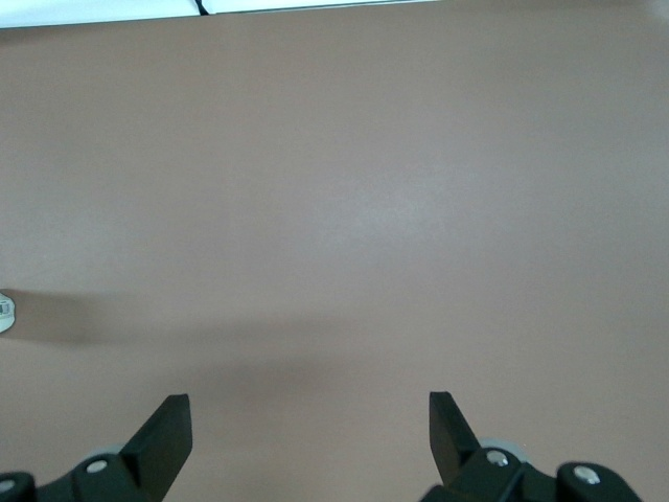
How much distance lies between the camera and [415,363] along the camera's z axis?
61.9 centimetres

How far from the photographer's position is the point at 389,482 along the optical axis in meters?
0.616

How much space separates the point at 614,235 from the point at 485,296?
222 mm

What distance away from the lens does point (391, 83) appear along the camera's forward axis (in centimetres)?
62.5

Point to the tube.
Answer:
(5,312)

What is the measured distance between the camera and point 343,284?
0.621m

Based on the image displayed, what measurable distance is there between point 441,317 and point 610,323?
264 millimetres

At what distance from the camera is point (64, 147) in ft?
2.047

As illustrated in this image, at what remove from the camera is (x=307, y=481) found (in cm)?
61.5

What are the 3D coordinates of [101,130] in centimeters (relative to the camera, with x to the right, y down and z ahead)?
(-36.6, -19.1, 62.4)

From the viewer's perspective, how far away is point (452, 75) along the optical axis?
0.625m

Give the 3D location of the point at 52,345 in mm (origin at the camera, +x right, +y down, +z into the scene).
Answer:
(-439, 144, 618)

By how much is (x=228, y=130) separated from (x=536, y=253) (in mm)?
513

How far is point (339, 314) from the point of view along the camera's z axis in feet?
2.034

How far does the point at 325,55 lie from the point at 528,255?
44.1 cm
